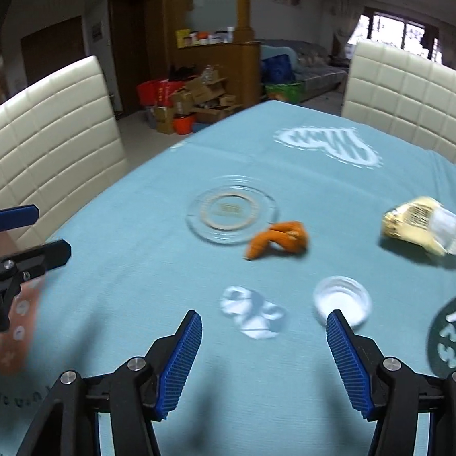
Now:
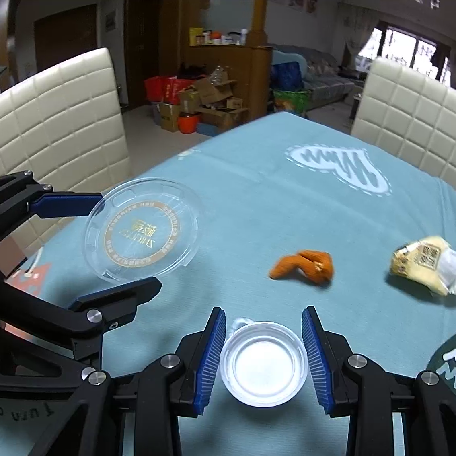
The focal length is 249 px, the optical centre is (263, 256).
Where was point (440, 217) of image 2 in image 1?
[434, 185]
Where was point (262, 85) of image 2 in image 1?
[254, 81]
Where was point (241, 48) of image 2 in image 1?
[229, 45]
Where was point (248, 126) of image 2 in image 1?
[237, 116]
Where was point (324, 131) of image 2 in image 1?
[312, 114]
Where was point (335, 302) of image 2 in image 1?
[327, 266]
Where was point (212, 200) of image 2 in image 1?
[203, 183]
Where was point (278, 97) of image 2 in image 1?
[271, 91]
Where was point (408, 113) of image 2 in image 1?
[396, 90]
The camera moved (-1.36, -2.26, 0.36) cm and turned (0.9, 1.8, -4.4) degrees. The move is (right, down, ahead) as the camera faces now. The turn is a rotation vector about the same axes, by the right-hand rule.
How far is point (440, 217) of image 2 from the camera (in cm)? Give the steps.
Match in image 1: (434, 185)
Lens distortion: too large to triangulate
Depth ~ 30.1 cm
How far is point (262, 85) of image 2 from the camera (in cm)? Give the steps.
Match in image 1: (254, 81)
Lens distortion: too large to triangulate
Depth ~ 181.8 cm
